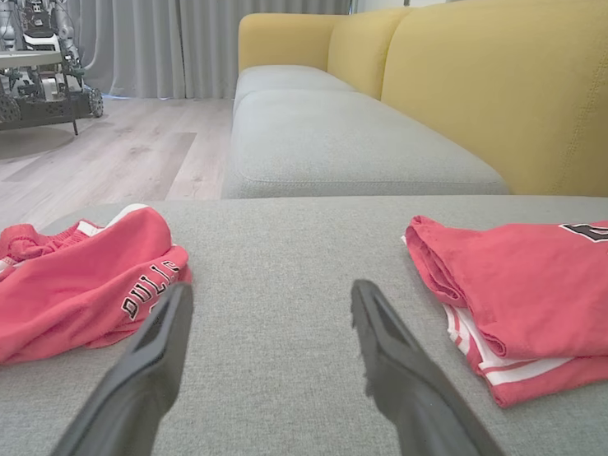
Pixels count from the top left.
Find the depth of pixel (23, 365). Roughly 260 millimetres.
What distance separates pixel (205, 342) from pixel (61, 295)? I get 119 millimetres.
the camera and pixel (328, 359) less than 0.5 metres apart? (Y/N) Y
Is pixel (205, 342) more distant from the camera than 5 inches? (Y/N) Y
